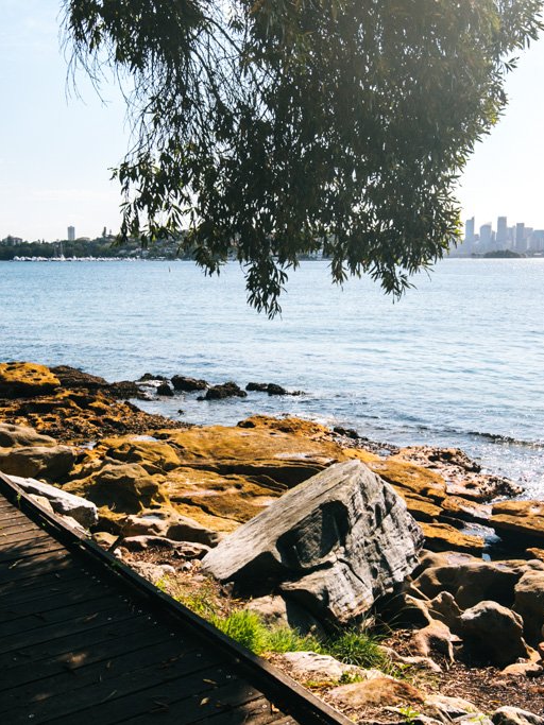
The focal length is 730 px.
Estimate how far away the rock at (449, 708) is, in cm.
464.1
